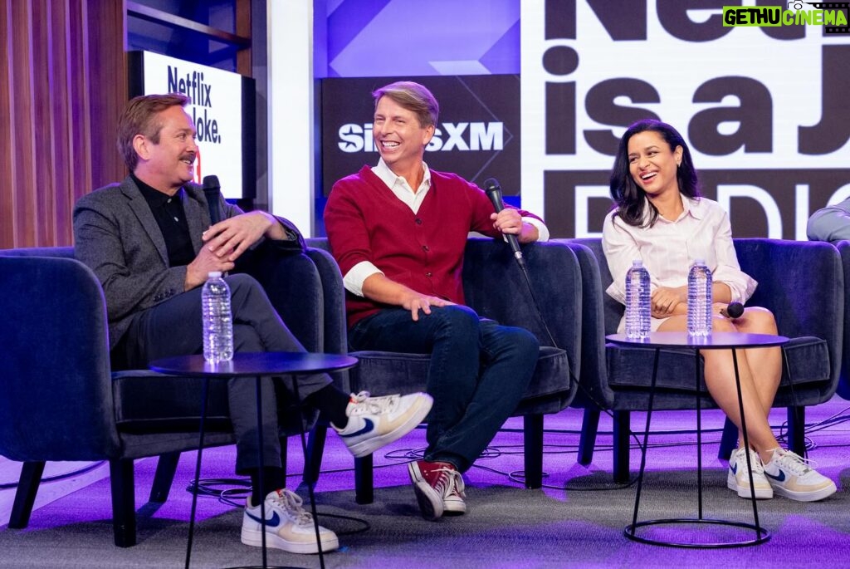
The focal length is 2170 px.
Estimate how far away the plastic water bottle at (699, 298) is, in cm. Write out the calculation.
Edges: (699, 260), (699, 336)
True span ≈ 20.5 cm
Span in the image = 336 - 260 = 76 px
Depth = focal length * true span / span in the image = 2170 * 20.5 / 76 = 585.3 cm
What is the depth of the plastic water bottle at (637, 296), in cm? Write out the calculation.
Edges: (637, 260), (637, 341)
True span ≈ 23.9 cm
Span in the image = 341 - 260 = 81 px
Depth = focal length * true span / span in the image = 2170 * 23.9 / 81 = 640.3 cm
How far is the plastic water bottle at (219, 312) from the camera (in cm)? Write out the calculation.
Edges: (215, 272), (218, 365)
True span ≈ 20.9 cm
Span in the image = sqrt((218 - 215)^2 + (365 - 272)^2) = 93 px
Depth = focal length * true span / span in the image = 2170 * 20.9 / 93 = 487.7 cm
